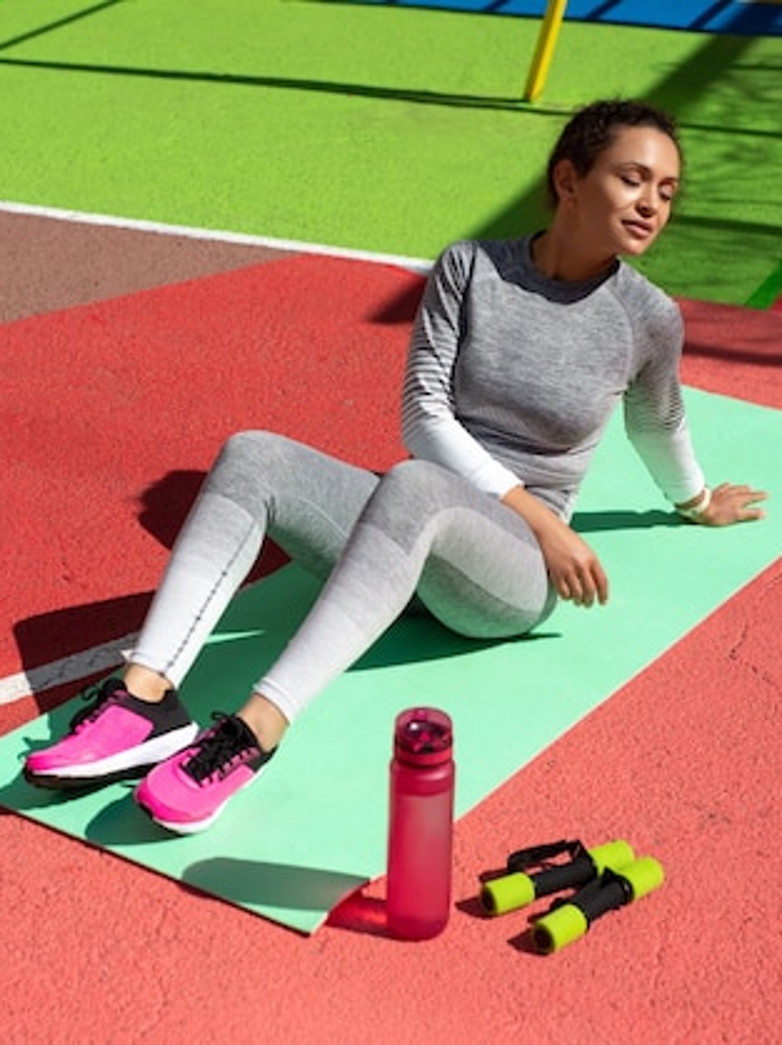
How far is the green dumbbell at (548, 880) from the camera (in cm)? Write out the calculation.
Edge pixels: (479, 898), (629, 843)
Real span ≈ 34.5 cm
Span in pixels = √((629 − 479)² + (898 − 843)²) = 160 px
Focal length ≈ 1980 px
Distance from the camera = focal length × real span ÷ span in pixels = 1980 × 34.5 ÷ 160 = 426.9 cm
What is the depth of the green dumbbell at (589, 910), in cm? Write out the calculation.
Edge pixels: (534, 942), (659, 861)
Real span ≈ 31.7 cm
Span in pixels = √((659 − 534)² + (942 − 861)²) = 149 px
Distance from the camera = focal length × real span ÷ span in pixels = 1980 × 31.7 ÷ 149 = 421.2 cm
